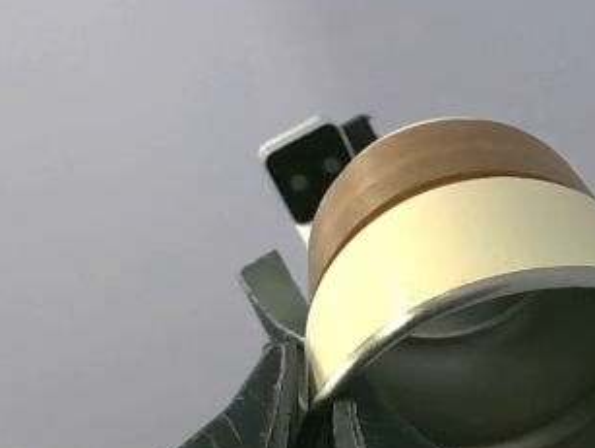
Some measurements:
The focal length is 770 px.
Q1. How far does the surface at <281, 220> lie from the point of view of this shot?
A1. Roughly 71.5 centimeters.

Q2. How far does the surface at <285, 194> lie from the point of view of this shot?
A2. Roughly 37.6 centimeters.

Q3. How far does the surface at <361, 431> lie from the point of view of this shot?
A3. Roughly 9.6 centimeters.

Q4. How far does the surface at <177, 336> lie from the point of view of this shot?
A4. Roughly 76.1 centimeters.

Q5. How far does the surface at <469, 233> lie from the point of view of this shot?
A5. Roughly 12.2 centimeters.

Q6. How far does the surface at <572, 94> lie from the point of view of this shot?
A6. Roughly 66.1 centimeters.

